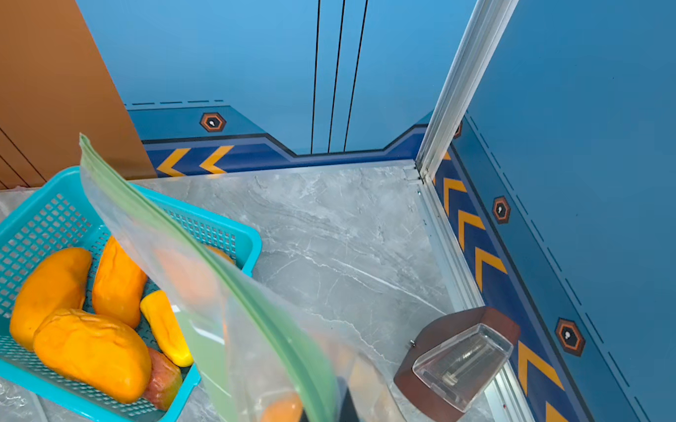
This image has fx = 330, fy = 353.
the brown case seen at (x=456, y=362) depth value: 39.3 centimetres.
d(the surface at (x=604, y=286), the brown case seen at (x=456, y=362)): 19.6 centimetres.
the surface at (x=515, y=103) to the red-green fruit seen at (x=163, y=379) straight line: 61.7 centimetres.
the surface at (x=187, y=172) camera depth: 68.2 centimetres.
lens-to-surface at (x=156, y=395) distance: 41.0 centimetres.
